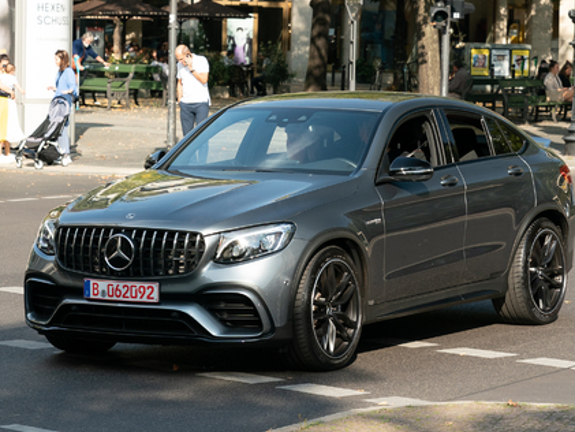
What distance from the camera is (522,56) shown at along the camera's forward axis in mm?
42244

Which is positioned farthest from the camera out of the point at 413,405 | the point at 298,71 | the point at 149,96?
the point at 298,71

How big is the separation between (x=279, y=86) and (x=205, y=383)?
3899 cm

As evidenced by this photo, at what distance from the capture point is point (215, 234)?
7.71 m

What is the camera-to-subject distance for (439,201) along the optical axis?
8.97 meters

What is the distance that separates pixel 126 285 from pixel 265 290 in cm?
81

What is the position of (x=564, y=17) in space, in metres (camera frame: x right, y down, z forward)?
(9.93, -7.12, 49.01)

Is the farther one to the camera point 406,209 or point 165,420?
point 406,209

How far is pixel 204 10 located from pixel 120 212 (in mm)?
34851

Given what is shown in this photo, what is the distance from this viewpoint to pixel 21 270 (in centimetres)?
1230

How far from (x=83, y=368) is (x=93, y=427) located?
1.59 metres

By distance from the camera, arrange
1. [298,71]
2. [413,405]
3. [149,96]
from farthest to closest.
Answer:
[298,71] > [149,96] > [413,405]

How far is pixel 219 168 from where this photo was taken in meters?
8.93

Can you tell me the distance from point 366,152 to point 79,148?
59.0ft

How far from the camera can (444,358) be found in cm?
868

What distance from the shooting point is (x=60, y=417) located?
273 inches

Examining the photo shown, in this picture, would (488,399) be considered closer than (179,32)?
Yes

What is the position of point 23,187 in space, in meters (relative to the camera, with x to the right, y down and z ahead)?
(-3.85, -0.41, 20.06)

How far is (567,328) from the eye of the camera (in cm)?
981

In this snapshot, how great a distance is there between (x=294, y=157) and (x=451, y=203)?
1.11 metres

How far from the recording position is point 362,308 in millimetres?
8376

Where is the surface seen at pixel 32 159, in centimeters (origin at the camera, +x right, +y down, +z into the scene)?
(-460, -102, 2470)

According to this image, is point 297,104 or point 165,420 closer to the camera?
point 165,420
